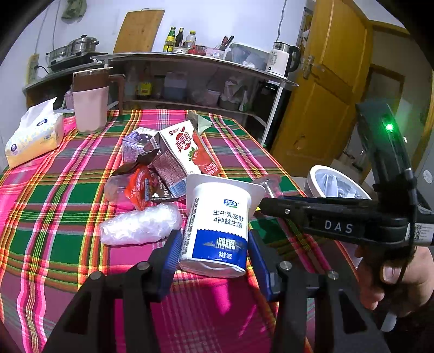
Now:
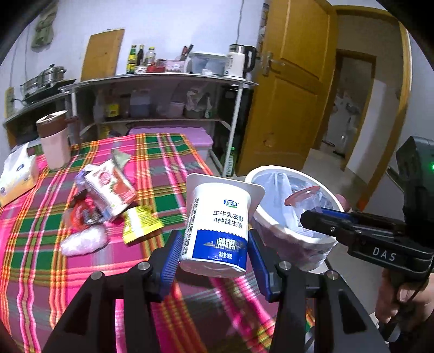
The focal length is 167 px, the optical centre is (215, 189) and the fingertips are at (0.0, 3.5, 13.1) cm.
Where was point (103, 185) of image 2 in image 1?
[181, 149]
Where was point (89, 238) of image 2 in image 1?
[157, 221]
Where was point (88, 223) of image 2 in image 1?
[153, 198]
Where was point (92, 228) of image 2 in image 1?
[161, 206]
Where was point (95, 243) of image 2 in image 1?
[166, 229]
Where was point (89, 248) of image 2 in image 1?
[156, 235]
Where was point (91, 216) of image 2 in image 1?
[156, 189]
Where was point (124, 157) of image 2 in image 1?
[203, 122]
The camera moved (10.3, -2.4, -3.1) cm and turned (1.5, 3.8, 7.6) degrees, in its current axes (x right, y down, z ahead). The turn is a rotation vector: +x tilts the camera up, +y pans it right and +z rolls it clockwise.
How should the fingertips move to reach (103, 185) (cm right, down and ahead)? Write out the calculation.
Match in image 1: (181, 149)
Lens distortion: too large to triangulate
Depth ≈ 19.1 cm
Right of the camera ≈ -15.3 cm
Down from the camera ≈ -0.7 cm
From the fingertips = (right, down, depth) − fingertips = (-15.3, -0.7, 19.1) − (0.0, 3.5, 13.1) = (-15.3, -4.2, 6.0) cm
Would the fingertips close on that exact spot? no
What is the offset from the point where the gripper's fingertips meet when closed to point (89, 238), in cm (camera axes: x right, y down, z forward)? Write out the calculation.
Match in image 1: (157, 221)
Lens distortion: too large to triangulate
Depth ≈ 15.5 cm
Right of the camera ≈ -15.3 cm
Down from the camera ≈ 5.9 cm
From the fingertips = (right, down, depth) − fingertips = (-15.3, 5.9, 15.5) − (0.0, 3.5, 13.1) = (-15.3, 2.4, 2.4) cm
Would the fingertips close on that exact spot? no
